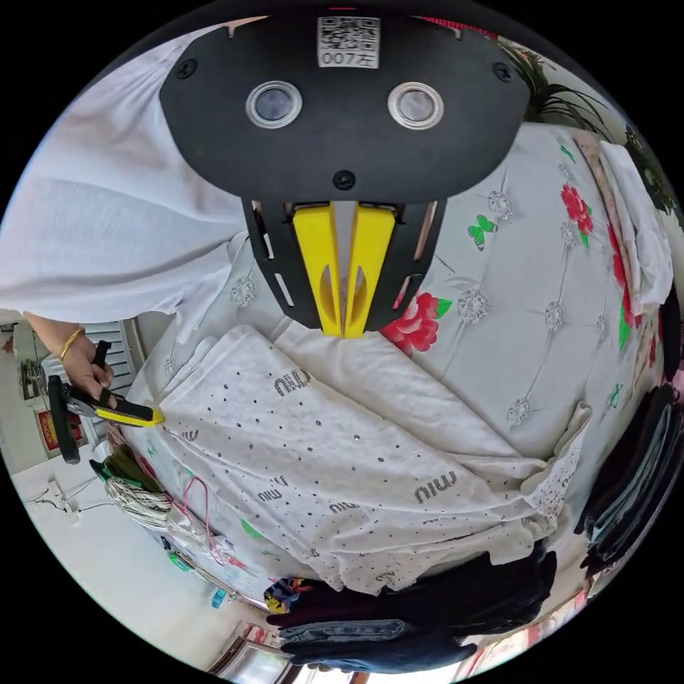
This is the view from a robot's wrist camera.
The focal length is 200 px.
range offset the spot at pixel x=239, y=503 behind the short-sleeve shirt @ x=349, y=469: 4.3 cm
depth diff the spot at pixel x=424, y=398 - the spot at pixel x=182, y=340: -4.6 cm
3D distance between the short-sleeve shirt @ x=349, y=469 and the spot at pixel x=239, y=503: 23.2 cm
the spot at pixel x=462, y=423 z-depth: 18.4 cm
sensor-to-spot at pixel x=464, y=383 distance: 18.9 cm
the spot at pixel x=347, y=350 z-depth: 20.3 cm
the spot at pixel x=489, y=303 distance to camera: 17.7 cm
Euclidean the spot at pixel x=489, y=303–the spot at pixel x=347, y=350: 16.1 cm
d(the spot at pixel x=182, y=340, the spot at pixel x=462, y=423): 37.9 cm
